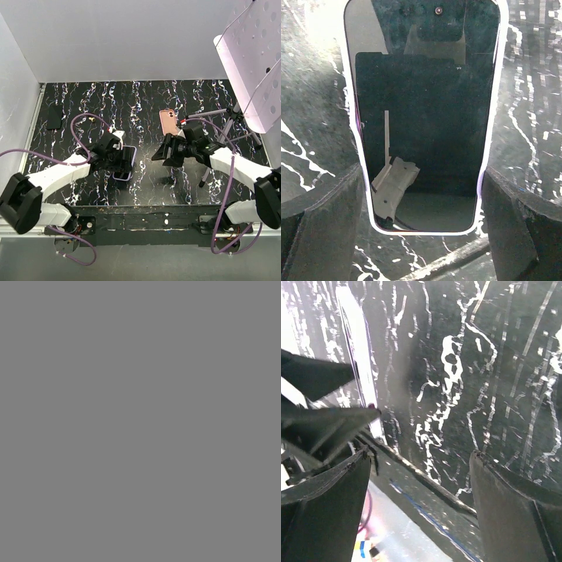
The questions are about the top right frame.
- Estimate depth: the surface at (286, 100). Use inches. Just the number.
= 6.3
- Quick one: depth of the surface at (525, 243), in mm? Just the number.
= 80
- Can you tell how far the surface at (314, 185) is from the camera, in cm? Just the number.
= 18.3
